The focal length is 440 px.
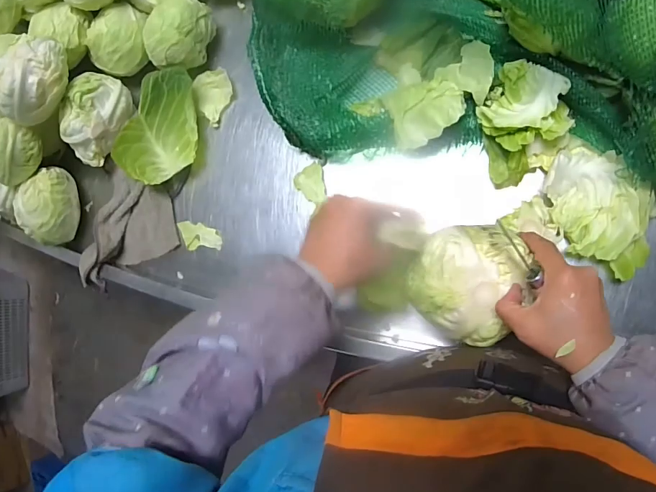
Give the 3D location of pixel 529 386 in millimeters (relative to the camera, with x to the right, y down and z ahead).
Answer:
(153, 114, 308)

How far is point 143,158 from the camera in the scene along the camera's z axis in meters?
0.565

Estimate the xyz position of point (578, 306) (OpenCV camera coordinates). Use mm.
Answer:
(192, 51, 303)

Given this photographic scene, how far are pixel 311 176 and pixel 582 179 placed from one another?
321mm

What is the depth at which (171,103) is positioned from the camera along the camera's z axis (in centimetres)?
56.8

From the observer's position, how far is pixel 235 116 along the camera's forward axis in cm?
57.3

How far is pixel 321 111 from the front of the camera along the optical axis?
0.473m

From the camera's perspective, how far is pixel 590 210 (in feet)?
1.421

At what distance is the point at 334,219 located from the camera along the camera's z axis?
1.196 feet

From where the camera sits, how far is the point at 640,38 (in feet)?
0.995

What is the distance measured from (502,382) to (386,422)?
4.31 inches

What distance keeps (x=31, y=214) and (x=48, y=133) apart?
149 mm

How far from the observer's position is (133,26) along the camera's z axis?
1.777 ft

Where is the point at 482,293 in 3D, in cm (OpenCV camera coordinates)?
(13.1, 4.3, 36.3)

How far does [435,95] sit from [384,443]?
36.9 centimetres

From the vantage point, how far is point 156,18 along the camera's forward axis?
0.505m
